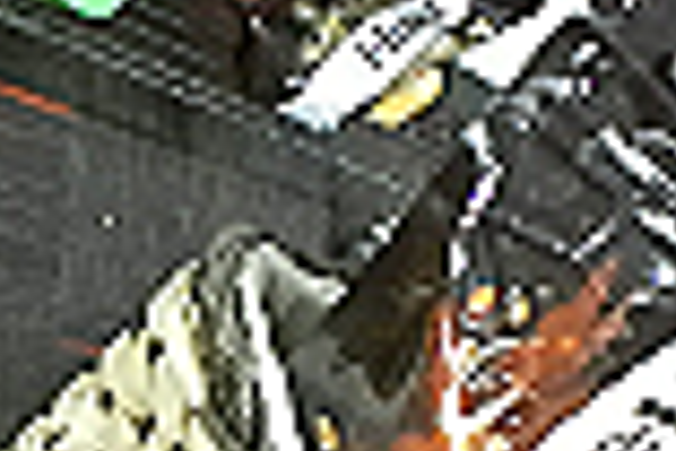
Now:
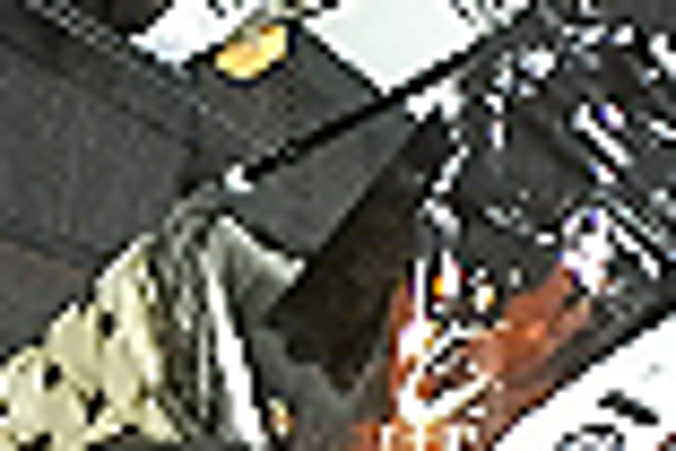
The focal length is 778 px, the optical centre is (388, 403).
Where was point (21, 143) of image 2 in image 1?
[162, 240]
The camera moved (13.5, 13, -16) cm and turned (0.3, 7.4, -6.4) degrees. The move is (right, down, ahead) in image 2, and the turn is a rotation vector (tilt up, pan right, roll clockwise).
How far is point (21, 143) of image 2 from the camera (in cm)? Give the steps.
In image 1: (162, 240)
Lens distortion: small
Without the rotation = (162, 240) rotated by (-0.3, -7.4, 6.4) degrees = (69, 206)
Parallax in y = 206 - 143 = 63 px
Pixels from centre = 206 - 403 = -197 px
Depth = (focal length · move down - pixels from centre · move ahead) / parallax = (778 · 13 - (-197) · (-16)) / 63 = (10114 - 3152) / 63 = 6962 / 63 = 110.5 cm
